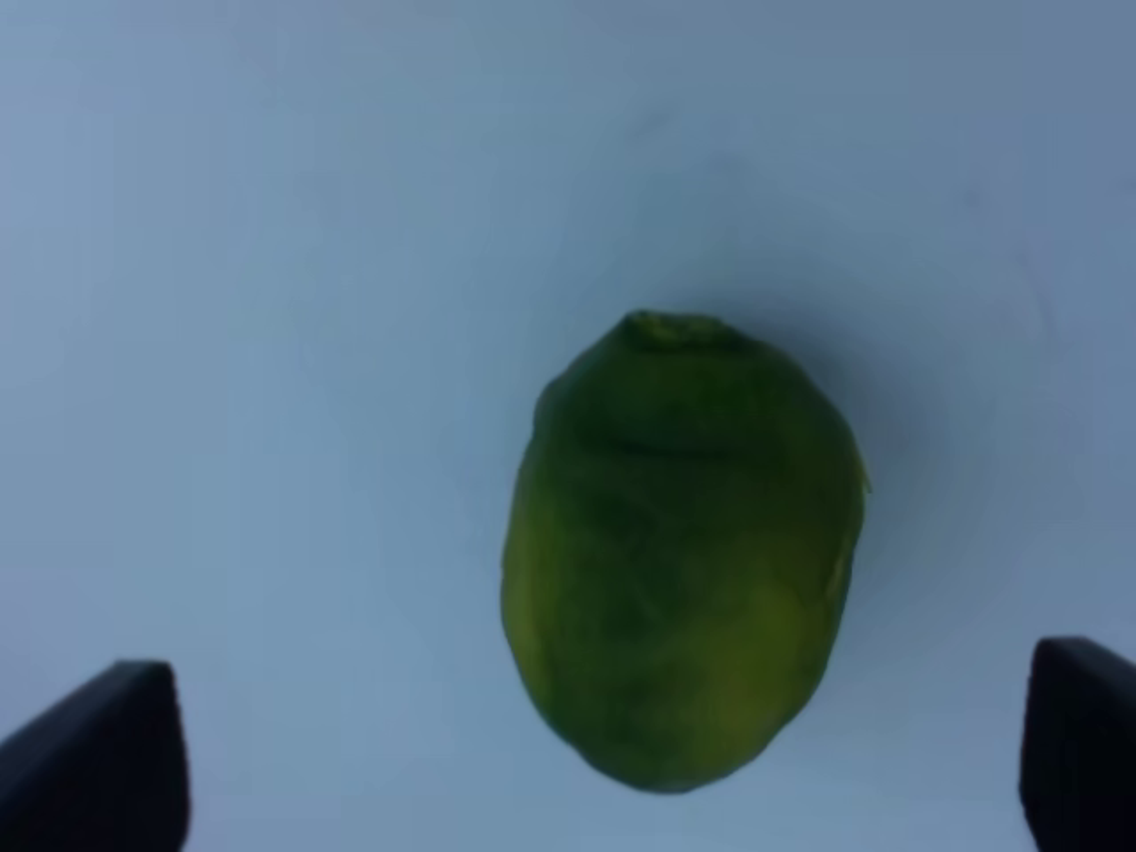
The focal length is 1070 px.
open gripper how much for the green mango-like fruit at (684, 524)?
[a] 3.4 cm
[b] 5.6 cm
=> [b]
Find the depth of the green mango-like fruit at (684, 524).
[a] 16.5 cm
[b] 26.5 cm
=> [a]
